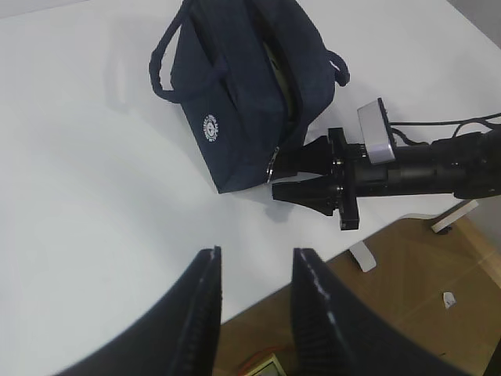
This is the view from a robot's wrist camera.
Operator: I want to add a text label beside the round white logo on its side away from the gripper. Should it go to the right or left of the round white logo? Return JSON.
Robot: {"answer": "left"}
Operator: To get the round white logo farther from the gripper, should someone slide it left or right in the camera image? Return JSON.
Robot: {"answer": "left"}
